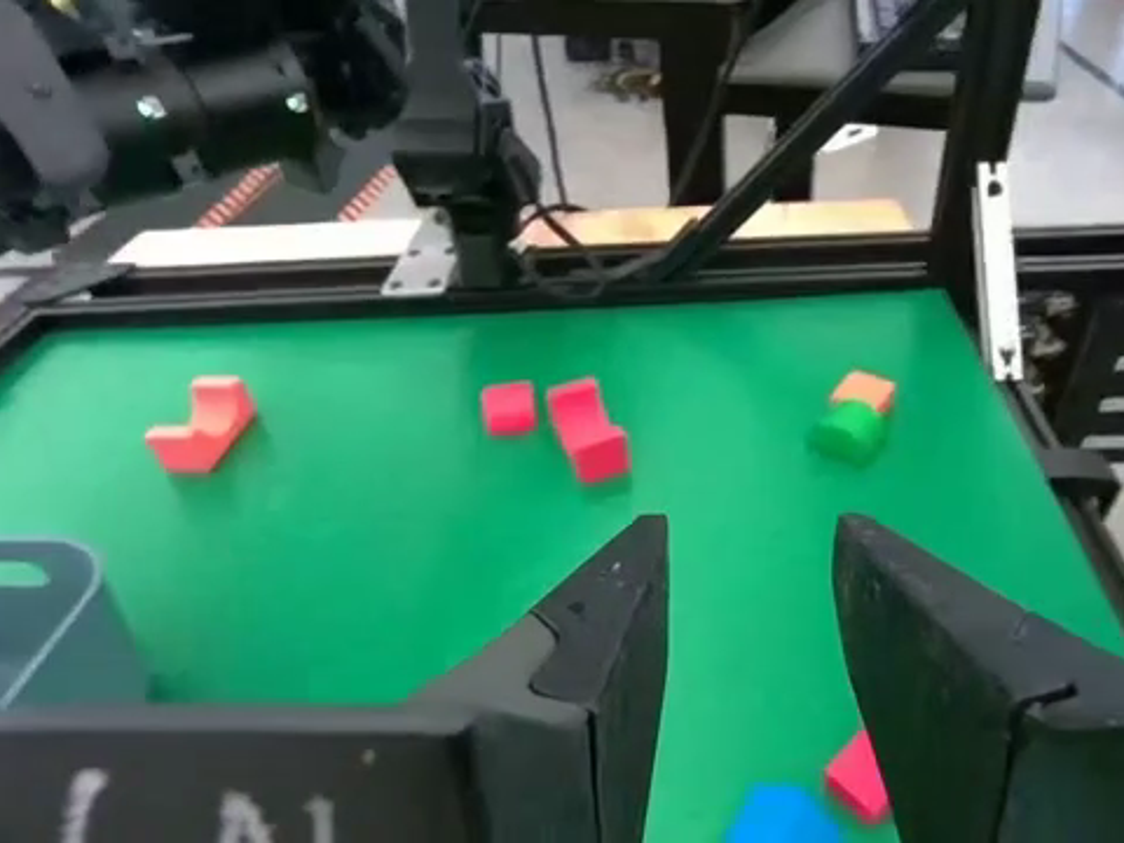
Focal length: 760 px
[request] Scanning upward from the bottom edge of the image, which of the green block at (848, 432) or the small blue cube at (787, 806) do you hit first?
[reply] the small blue cube
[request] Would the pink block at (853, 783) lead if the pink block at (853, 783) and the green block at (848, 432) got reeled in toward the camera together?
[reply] yes
